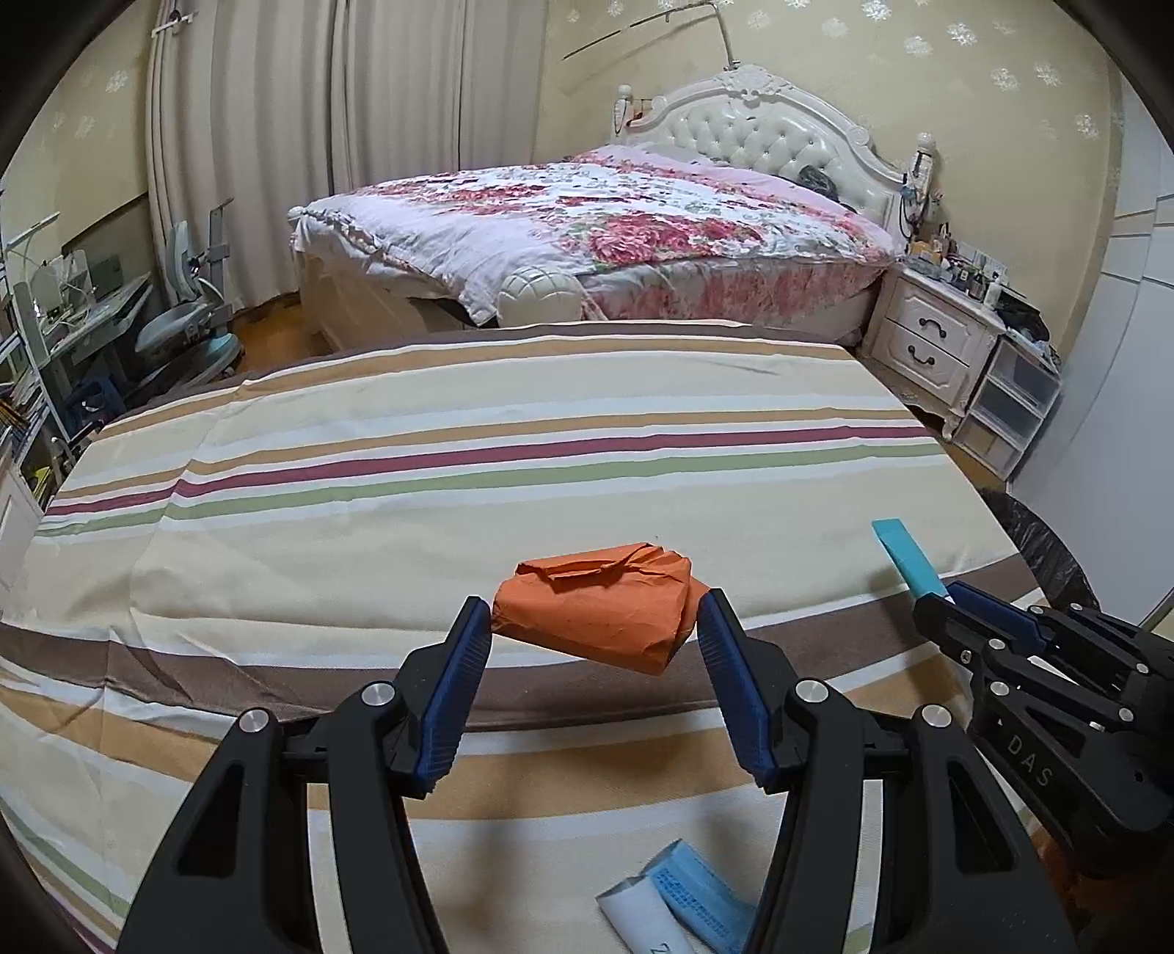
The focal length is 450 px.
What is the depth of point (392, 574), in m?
0.18
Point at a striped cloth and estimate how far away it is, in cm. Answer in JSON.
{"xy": [263, 541], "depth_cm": 18.1}
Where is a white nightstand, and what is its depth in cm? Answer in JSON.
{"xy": [931, 339], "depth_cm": 129.3}
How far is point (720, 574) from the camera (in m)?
0.19
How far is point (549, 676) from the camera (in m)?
0.15
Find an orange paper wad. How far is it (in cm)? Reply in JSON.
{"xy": [621, 604], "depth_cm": 11.2}
